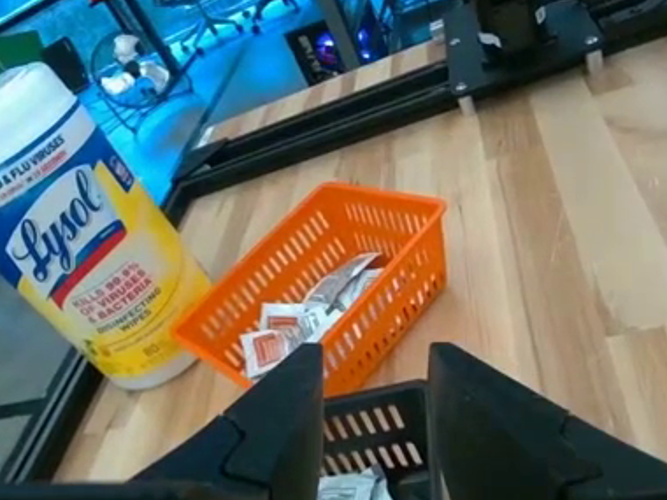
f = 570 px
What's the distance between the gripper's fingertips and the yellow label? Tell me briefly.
The yellow label sits 28.8 centimetres from the gripper's fingertips.
